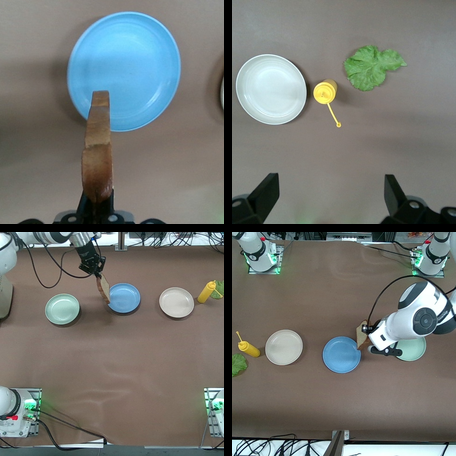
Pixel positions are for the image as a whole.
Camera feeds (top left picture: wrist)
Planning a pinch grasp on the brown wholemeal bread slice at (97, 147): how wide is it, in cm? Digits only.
1.5

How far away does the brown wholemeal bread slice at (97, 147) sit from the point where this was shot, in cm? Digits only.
12.7

